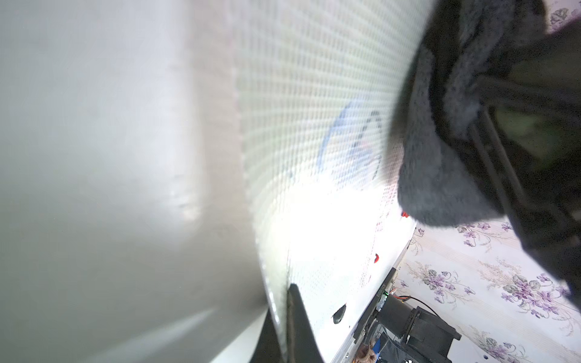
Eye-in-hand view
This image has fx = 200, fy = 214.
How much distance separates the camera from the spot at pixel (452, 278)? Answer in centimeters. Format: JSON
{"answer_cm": 66.1}
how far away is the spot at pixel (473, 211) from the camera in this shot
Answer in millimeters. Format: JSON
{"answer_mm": 108}
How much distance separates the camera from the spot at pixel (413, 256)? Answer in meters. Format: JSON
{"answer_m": 0.733}
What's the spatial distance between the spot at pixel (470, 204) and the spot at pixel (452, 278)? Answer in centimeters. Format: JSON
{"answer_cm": 76.7}
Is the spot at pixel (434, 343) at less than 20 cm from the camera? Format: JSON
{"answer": false}
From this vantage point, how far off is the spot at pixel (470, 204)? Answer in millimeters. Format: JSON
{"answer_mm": 107}
